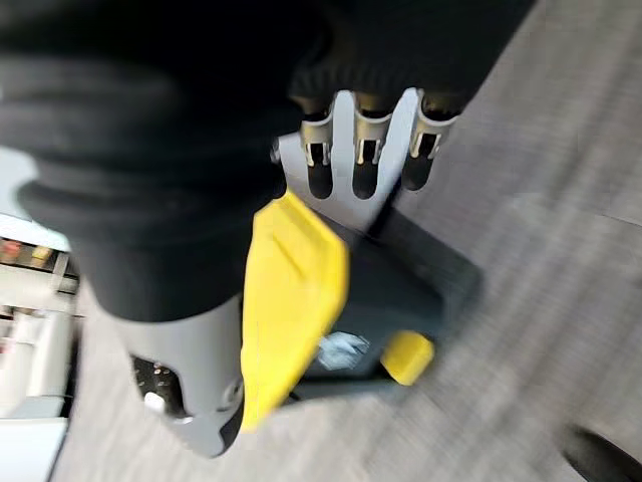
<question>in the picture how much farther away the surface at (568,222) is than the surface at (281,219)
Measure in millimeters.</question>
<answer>96</answer>
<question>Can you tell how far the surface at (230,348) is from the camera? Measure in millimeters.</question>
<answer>124</answer>
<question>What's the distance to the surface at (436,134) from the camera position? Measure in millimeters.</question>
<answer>124</answer>
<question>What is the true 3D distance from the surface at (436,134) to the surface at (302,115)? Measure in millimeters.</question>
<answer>76</answer>
